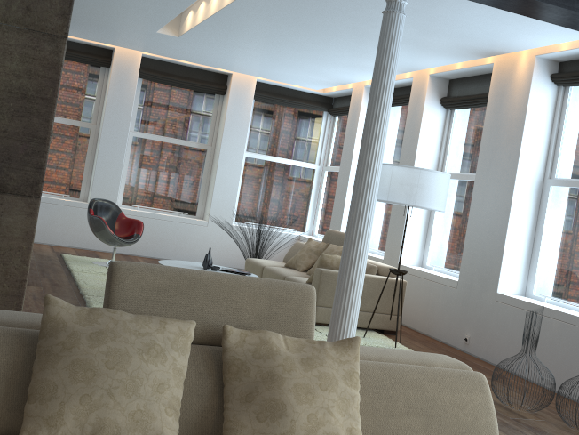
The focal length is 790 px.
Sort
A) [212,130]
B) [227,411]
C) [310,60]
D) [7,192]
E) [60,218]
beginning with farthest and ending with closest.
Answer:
[212,130] → [60,218] → [310,60] → [7,192] → [227,411]

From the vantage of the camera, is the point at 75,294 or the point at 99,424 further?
the point at 75,294

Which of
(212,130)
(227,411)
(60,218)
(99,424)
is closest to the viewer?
(99,424)

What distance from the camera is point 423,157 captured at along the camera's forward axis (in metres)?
9.58

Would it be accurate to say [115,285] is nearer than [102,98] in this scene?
Yes

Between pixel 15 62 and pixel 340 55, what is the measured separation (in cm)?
511

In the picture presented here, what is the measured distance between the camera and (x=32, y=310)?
649 centimetres

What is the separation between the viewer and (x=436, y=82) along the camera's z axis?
9.56m

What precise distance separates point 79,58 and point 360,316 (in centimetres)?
611

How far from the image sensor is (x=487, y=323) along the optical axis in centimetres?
774

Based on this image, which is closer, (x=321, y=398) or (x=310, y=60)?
(x=321, y=398)

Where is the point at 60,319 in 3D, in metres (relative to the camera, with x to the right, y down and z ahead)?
(-0.73, 0.33, 2.54)

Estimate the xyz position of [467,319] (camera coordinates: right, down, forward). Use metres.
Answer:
(1.81, 1.04, 8.06)

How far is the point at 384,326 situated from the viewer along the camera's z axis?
8295 millimetres

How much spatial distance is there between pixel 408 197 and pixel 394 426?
4.57 m

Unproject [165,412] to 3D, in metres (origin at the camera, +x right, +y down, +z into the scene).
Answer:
(-0.39, 0.61, 2.51)

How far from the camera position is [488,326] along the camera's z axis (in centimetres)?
771

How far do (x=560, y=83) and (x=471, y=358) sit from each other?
2806mm

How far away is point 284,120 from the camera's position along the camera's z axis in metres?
12.9

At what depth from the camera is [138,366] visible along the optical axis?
250 cm

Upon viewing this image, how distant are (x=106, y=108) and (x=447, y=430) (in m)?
9.45

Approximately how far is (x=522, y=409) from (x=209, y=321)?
378 cm

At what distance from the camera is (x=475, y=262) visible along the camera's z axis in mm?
8064
